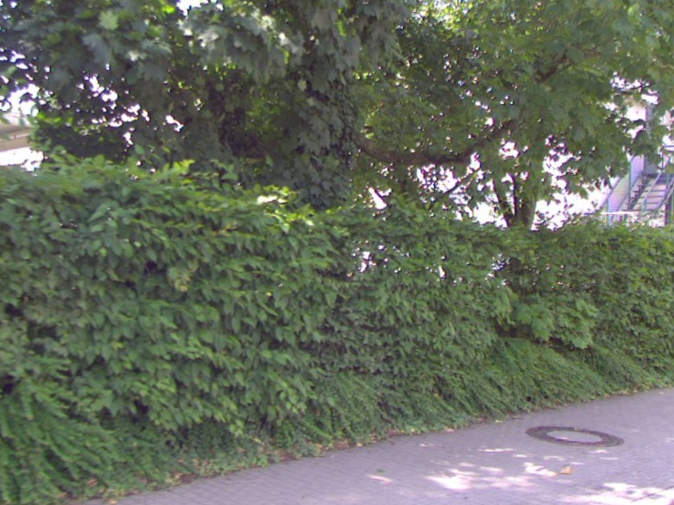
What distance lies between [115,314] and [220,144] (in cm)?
368

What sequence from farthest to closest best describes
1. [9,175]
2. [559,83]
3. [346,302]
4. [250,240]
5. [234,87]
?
[559,83]
[234,87]
[346,302]
[250,240]
[9,175]

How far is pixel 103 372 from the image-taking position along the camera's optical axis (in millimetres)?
5292

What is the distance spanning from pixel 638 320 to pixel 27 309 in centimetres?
824

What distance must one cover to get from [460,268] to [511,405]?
158 centimetres

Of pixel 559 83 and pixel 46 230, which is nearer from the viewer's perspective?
pixel 46 230

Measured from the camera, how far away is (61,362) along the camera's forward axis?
513 centimetres

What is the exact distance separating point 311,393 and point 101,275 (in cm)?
232

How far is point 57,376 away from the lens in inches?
214

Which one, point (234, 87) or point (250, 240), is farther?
point (234, 87)

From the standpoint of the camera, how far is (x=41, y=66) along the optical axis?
6.22m

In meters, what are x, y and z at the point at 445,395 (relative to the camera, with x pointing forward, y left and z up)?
(8.11, -0.96, -1.26)

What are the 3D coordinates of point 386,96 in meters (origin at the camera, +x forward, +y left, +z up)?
(11.87, -0.63, 2.03)

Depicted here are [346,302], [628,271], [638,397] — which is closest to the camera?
[346,302]

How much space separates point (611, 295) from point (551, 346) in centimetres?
119

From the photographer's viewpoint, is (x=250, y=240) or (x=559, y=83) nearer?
(x=250, y=240)

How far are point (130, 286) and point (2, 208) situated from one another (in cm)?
115

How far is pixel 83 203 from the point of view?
535 centimetres

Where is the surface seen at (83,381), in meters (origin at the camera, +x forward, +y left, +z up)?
(5.12, 1.57, -0.77)

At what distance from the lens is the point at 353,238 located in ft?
23.1

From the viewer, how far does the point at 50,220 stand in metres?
5.01

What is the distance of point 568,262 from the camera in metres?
9.90

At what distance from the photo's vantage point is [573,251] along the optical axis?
9.92 m
